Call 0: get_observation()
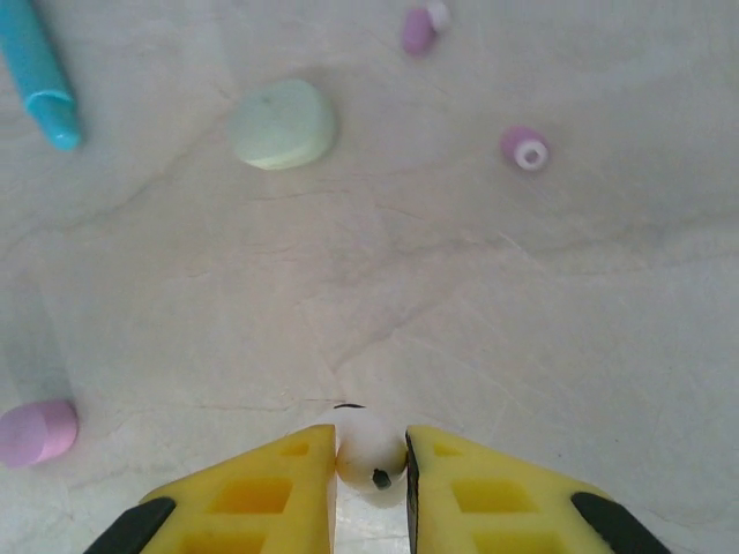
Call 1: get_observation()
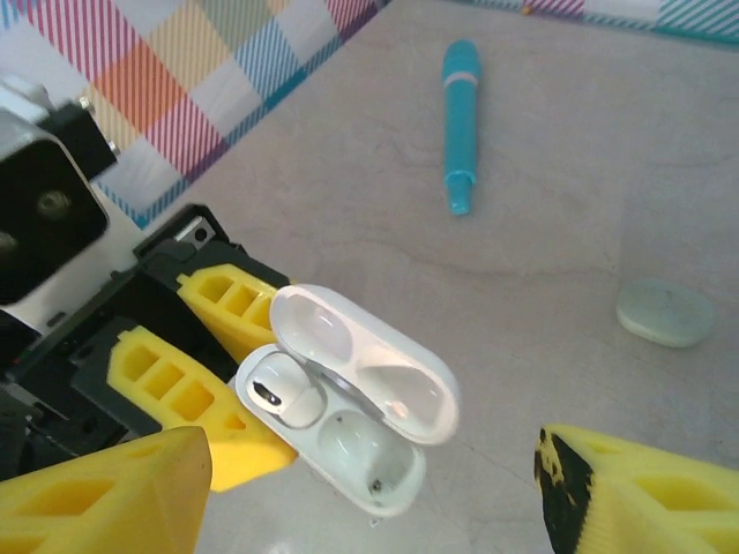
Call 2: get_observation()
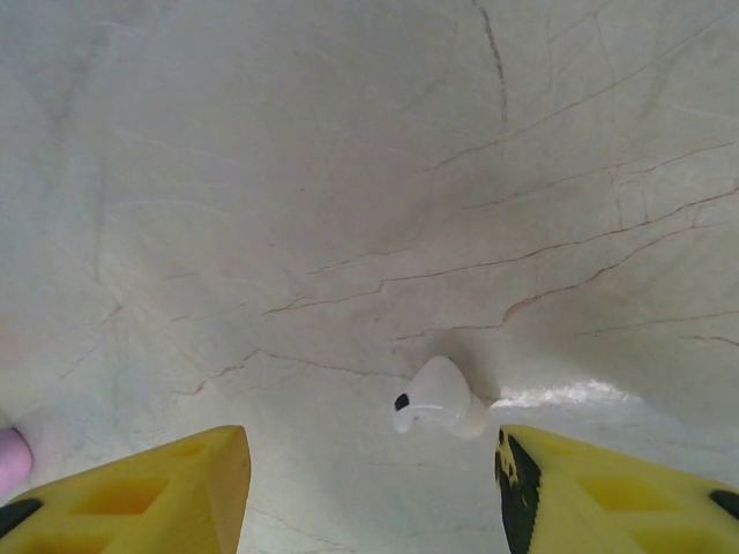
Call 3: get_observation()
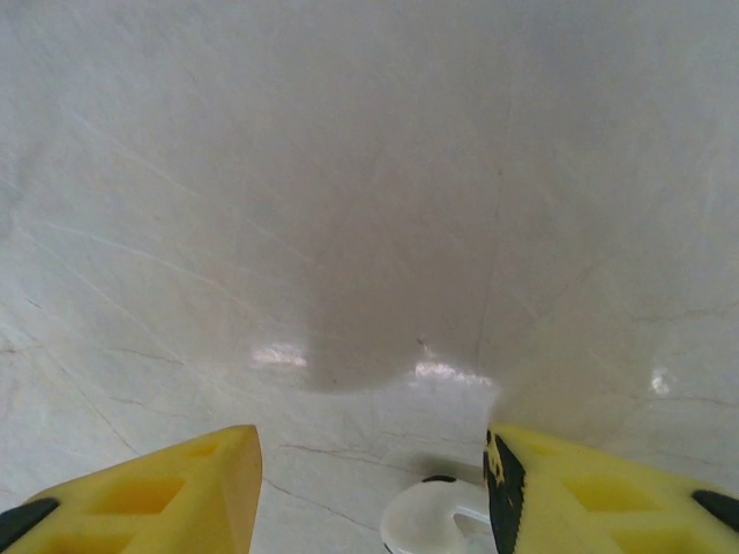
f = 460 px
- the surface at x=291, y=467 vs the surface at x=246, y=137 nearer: the surface at x=246, y=137
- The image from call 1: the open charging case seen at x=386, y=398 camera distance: 117 millimetres
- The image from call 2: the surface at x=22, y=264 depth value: 241 millimetres
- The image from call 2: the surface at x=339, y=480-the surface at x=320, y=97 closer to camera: the surface at x=320, y=97
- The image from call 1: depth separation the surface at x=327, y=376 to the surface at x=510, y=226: 301 millimetres
